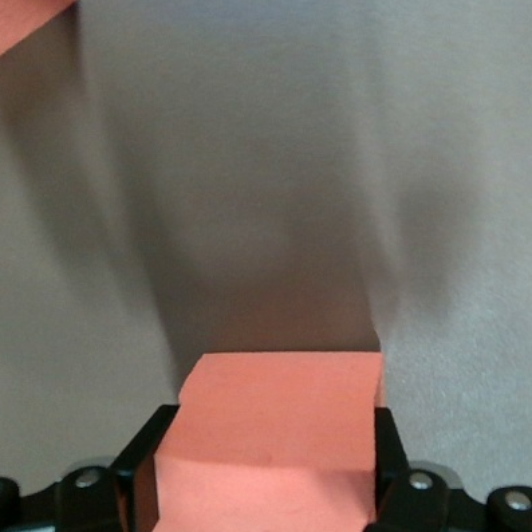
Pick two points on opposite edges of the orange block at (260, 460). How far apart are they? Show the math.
Actual span ≈ 5.3 cm
Edge pixels: (156, 460), (374, 460)
Apparent span = 374 - 156 = 218 px
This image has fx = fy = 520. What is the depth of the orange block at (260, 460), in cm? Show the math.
Depth = focal length × actual span / apparent span = 520 × 5.3 / 218 = 12.6 cm
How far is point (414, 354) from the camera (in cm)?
17.3
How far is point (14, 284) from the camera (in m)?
0.18
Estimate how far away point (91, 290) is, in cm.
18.2
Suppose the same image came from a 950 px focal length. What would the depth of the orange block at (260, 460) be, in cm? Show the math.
Depth = focal length × actual span / apparent span = 950 × 5.3 / 218 = 23.1 cm
